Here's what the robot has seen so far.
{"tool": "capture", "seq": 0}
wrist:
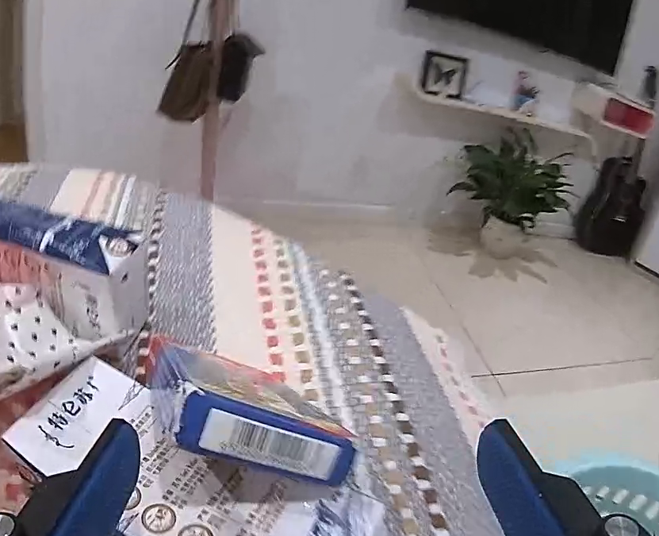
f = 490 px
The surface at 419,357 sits 0.9 feet from the camera.
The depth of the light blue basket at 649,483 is 1.1 feet.
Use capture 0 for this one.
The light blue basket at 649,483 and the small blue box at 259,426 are 1.2 feet apart.
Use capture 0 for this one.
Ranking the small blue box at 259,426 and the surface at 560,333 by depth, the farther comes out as the surface at 560,333.
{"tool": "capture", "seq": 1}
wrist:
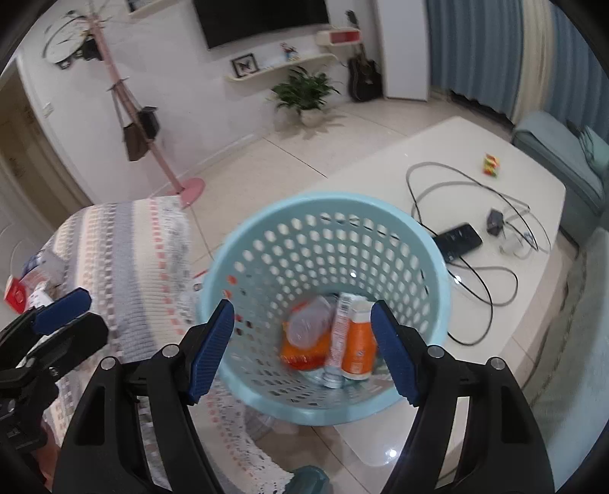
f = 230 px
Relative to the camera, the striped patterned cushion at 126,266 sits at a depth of 0.6 feet.
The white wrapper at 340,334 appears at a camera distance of 1.1 feet.
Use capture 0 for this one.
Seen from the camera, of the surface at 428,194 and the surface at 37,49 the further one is the surface at 428,194.
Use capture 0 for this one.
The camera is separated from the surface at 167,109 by 4.5 feet.
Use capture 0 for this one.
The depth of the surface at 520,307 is 5.7 feet.
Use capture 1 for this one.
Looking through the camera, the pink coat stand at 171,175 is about 4.7 feet away.
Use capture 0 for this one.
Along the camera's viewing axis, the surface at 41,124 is 5.1 feet out.
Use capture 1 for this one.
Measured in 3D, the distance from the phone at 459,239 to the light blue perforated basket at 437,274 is 1.3 feet.
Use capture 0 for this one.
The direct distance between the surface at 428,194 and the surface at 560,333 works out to 2.7 feet.
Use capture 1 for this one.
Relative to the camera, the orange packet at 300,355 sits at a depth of 1.2 feet.
